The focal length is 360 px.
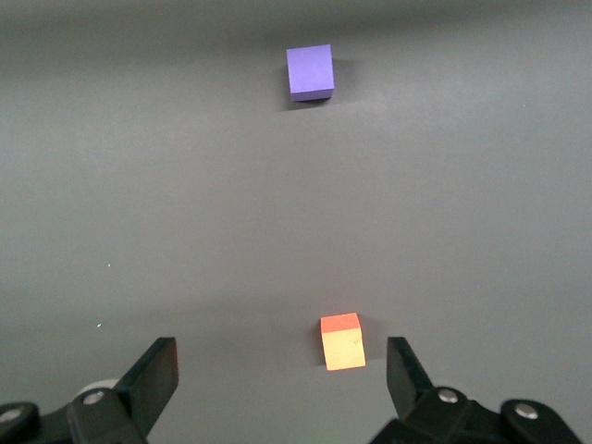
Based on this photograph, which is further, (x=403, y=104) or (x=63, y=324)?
(x=63, y=324)

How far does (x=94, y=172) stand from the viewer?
1.922ft

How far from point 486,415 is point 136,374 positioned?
0.11 meters

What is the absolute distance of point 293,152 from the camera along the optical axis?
1.867ft

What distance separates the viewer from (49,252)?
60.8 cm

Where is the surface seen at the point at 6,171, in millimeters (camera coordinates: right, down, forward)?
(-488, -87, 591)

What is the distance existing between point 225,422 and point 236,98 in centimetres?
56.1

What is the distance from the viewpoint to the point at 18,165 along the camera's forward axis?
1.933ft

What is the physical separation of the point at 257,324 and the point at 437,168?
39.2cm

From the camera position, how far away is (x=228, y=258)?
1.961 ft

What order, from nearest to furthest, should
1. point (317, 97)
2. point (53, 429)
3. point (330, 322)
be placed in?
point (53, 429), point (317, 97), point (330, 322)

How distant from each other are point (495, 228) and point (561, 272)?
0.439 ft

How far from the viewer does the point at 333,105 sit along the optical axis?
55.7cm

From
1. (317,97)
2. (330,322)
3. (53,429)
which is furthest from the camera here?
(330,322)

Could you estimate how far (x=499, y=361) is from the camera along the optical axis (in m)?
0.60

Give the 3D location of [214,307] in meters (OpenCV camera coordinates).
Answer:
(-0.144, 0.144, 0.611)

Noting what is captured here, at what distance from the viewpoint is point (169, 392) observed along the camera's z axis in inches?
5.76

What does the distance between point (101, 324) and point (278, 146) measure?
0.44m

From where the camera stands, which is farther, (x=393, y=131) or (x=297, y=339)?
(x=297, y=339)

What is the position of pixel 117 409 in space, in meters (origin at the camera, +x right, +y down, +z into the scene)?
(-0.051, 0.053, 0.101)

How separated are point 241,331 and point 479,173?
18.48 inches

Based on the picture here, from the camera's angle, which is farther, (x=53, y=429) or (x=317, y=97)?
(x=317, y=97)

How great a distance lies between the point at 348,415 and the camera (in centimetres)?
63.0
